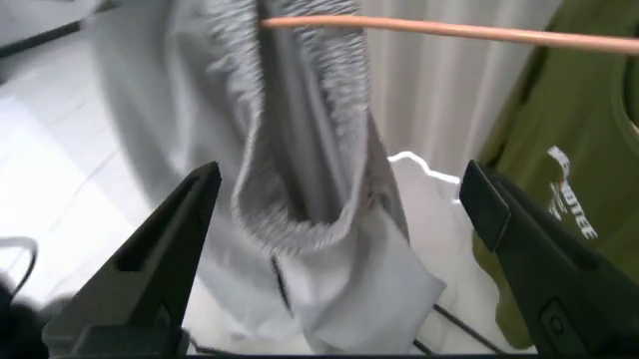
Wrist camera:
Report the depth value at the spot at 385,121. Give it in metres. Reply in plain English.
The camera sees the spot at 385,121 at a depth of 1.48 m.
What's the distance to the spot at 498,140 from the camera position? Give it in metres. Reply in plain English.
In camera coordinates, the spot at 498,140 has a depth of 0.63 m.
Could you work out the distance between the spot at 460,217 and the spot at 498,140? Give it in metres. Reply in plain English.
From the spot at 460,217 to the spot at 498,140 it is 0.78 m.
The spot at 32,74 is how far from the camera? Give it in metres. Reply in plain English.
The depth of the spot at 32,74 is 2.81 m.
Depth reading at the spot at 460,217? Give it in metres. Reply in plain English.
The camera is separated from the spot at 460,217 by 1.33 m.
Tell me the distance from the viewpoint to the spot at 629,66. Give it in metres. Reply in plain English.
From the look of it, the spot at 629,66 is 0.35 m from the camera.
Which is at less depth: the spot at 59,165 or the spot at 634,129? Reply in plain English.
Between the spot at 634,129 and the spot at 59,165, the nearer to the camera turns out to be the spot at 634,129.
